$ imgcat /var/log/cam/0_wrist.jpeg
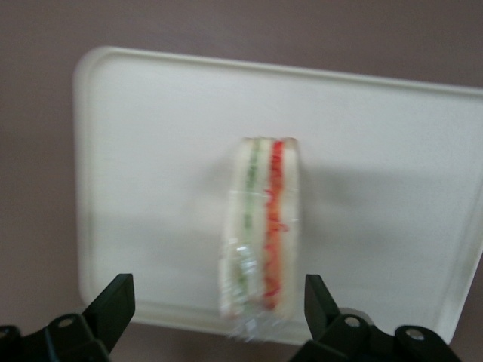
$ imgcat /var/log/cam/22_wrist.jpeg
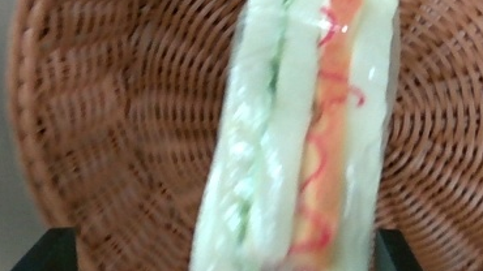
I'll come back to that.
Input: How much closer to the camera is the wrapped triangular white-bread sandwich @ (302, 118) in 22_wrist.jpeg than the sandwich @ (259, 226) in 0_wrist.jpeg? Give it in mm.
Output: 53 millimeters
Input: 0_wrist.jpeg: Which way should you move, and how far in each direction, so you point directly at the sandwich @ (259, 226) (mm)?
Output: 24 millimeters to the right / 17 millimeters up
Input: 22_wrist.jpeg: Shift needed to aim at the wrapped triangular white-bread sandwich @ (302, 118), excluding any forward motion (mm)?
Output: 22 millimeters to the right / 41 millimeters up
